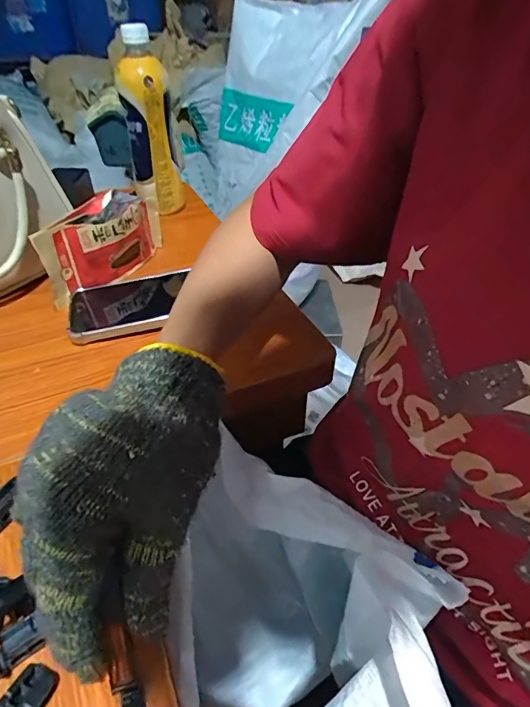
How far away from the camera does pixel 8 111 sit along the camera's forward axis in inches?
17.02

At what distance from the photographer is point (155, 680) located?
0.22 m

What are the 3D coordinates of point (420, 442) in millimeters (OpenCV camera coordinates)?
(88, 50, 253)

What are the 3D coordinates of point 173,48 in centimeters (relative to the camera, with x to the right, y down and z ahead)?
(-31.9, -106.4, 156.4)

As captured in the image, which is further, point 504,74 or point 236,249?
point 236,249

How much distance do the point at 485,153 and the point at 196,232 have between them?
455mm

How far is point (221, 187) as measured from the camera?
1.16 m

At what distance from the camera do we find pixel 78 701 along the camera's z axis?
0.21 m

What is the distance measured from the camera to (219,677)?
42.7cm

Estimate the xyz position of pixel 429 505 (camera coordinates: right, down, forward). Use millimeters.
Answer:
(106, 99, 291)

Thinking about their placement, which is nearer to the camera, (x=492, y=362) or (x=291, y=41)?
(x=492, y=362)

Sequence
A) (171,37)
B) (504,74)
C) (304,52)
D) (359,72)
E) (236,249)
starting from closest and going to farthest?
(504,74)
(359,72)
(236,249)
(304,52)
(171,37)

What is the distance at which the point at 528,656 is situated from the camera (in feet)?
0.80

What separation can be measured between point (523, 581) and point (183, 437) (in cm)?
20.9

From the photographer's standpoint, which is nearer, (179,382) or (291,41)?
(179,382)

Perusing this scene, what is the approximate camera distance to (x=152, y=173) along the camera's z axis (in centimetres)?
59.6

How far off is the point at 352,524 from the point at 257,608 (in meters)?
0.22

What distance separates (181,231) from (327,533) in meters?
0.43

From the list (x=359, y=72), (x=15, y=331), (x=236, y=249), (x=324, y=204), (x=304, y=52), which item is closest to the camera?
(x=359, y=72)

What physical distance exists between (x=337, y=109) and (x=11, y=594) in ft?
1.04

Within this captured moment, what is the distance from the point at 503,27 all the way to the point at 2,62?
7.507 feet

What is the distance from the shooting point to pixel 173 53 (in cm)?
155.7

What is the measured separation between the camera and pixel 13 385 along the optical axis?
375mm
